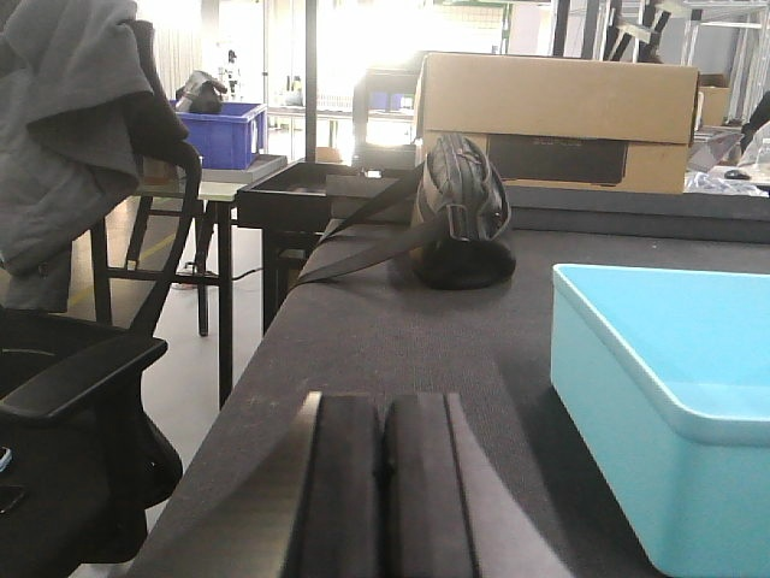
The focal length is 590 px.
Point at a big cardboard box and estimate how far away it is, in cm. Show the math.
Location: (562, 123)
Edges: (417, 114), (691, 131)
Size in the image = sqrt((691 - 417)^2 + (131 - 114)^2) = 275 px
Real size: about 43.9 cm
Distance from the camera = focal length * real size / size in the image = 590 * 43.9 / 275 = 94.2 cm
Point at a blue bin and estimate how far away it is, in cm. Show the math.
Location: (229, 139)
Edges: (221, 111), (221, 167)
Size in the image = 167 - 111 = 56 px
Real size: about 15.5 cm
Distance from the camera = focal length * real size / size in the image = 590 * 15.5 / 56 = 163.3 cm
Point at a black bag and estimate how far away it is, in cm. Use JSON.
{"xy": [455, 240], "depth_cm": 70.0}
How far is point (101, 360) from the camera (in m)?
0.81
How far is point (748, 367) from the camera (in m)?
0.48
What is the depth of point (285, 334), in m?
0.58
